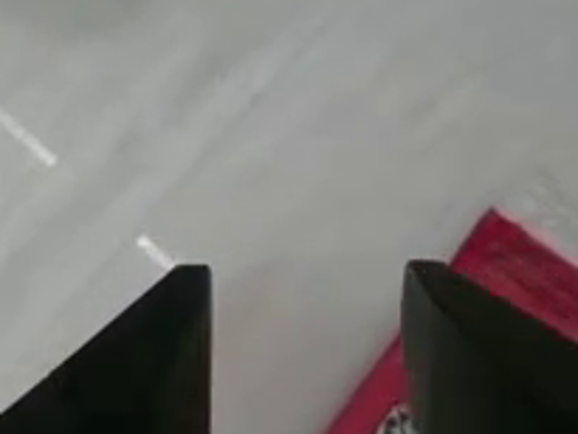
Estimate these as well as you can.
front-most of the surface at (429, 356), the surface at (29, 421):
The surface at (29, 421)
the surface at (334, 407) depth (from camera):
25.4 cm
the surface at (60, 122) depth estimate:
25.8 cm
